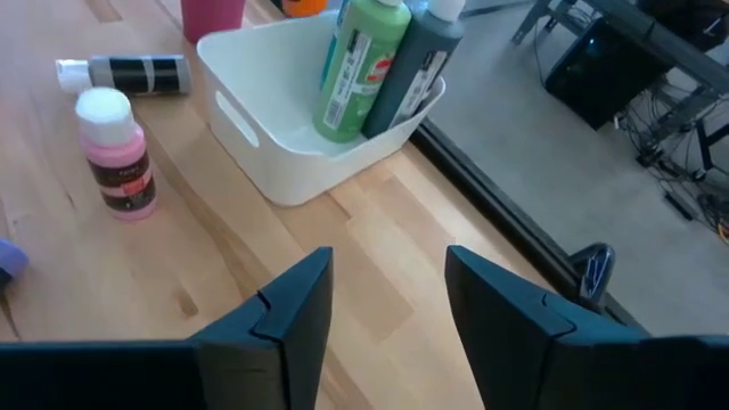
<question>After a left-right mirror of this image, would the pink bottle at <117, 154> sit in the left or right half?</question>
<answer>right</answer>
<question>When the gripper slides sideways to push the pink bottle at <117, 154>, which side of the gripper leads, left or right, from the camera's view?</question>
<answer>left</answer>
